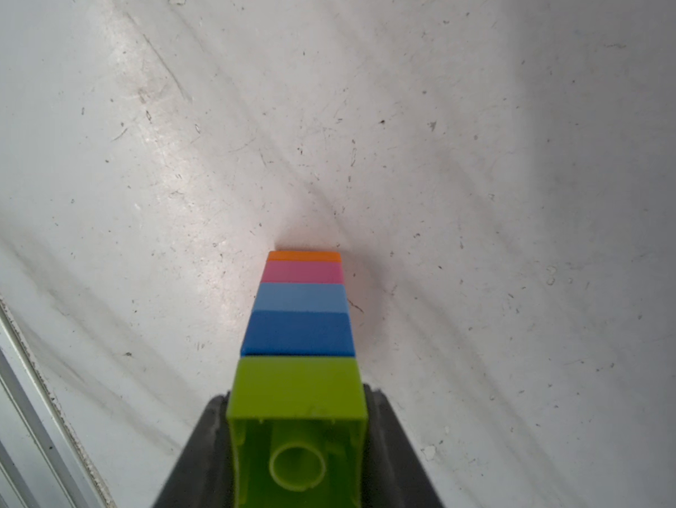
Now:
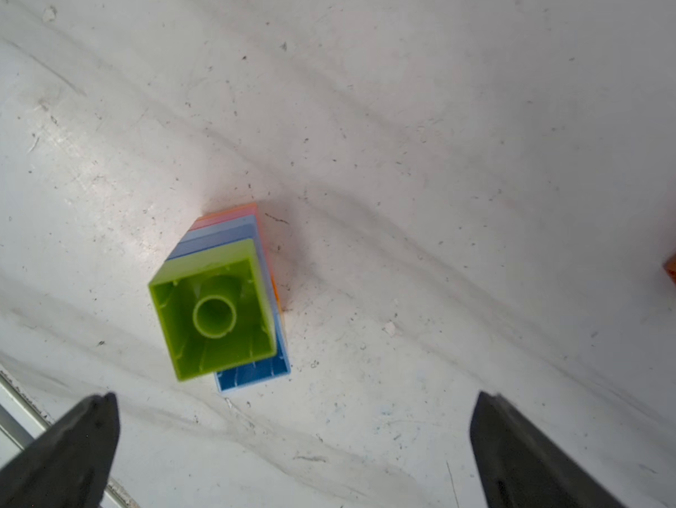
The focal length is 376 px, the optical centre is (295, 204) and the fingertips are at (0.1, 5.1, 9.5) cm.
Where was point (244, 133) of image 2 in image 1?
[351, 204]
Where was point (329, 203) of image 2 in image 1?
[416, 309]
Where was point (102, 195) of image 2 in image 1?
[175, 212]
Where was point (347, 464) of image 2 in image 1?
out of view
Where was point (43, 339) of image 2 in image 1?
[72, 329]
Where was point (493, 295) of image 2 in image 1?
[555, 463]
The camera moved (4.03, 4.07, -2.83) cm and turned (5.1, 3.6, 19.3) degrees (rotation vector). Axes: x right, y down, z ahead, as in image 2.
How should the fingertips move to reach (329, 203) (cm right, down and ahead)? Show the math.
Match in image 1: (416, 309)
Lens distortion: small
With the camera's turn undone = (416, 309) rotated by (-5.1, -3.6, -19.3) degrees = (427, 300)
Parallax in x = 427 - 329 = 98 px
Pixels from centre = 427 - 295 = 132 px
Depth = (focal length · move right - pixels from centre · move ahead) / parallax = (376 · 4.03 - 132 · (-2.83)) / 98 = (1515.28 - (-373.56)) / 98 = 1888.84 / 98 = 19.3 cm
Right of the camera = (x - centre x) · depth / focal length = (329 - 295) · 19.3 / 376 = 1.7 cm
Down from the camera = (y - centre y) · depth / focal length = (203 - 204) · 19.3 / 376 = -0.1 cm
From the fingertips = (right, down, depth) - fingertips = (1.7, -0.1, 19.3) - (0.1, 5.1, 9.5) = (1.6, -5.2, 9.8) cm
Between the fingers? no
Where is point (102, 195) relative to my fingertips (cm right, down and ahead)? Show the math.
Match in image 1: (175, 212)
Lens distortion: small
With the camera's turn undone = (175, 212) rotated by (-5.1, -3.6, -19.3) degrees = (163, 290)
Parallax in y = 290 - 195 = 95 px
Pixels from centre = 290 - 204 = 86 px
Depth = (focal length · move down - pixels from centre · move ahead) / parallax = (376 · 4.07 - 86 · (-2.83)) / 95 = (1530.32 - (-243.38)) / 95 = 1773.7 / 95 = 18.7 cm
Right of the camera = (x - centre x) · depth / focal length = (102 - 295) · 18.7 / 376 = -9.6 cm
Down from the camera = (y - centre y) · depth / focal length = (195 - 204) · 18.7 / 376 = -0.4 cm
From the fingertips = (right, down, depth) - fingertips = (-9.6, -0.4, 18.7) - (0.1, 5.1, 9.5) = (-9.7, -5.5, 9.2) cm
Between the fingers? no
